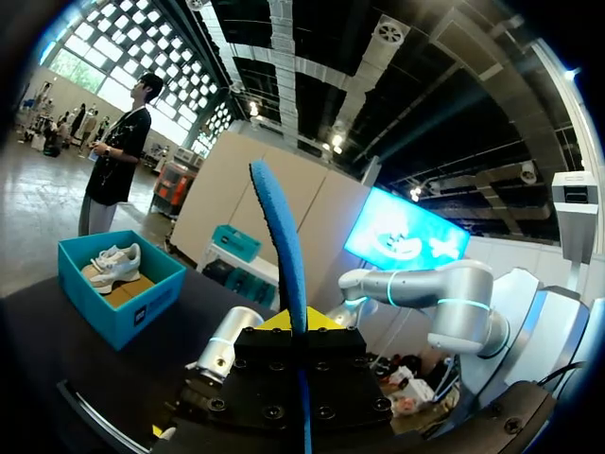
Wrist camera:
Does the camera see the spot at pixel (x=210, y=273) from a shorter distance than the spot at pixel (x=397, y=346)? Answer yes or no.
yes
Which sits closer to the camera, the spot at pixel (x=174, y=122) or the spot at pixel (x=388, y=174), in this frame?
the spot at pixel (x=174, y=122)
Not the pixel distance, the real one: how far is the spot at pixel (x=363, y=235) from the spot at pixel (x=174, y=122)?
23.9 feet
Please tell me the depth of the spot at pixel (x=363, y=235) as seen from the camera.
5.6 feet
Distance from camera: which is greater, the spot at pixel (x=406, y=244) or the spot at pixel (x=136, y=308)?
the spot at pixel (x=406, y=244)
